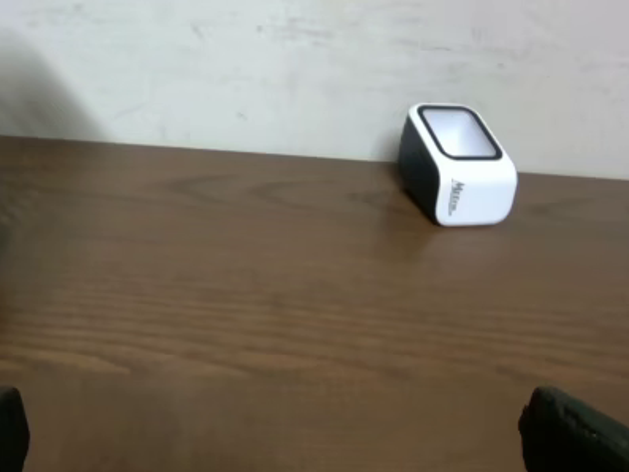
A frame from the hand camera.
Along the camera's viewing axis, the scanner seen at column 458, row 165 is 495 mm out.
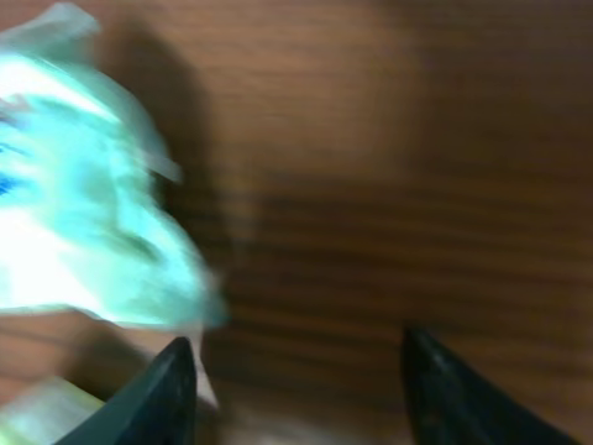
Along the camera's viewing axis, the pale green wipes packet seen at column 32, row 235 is 73 mm out.
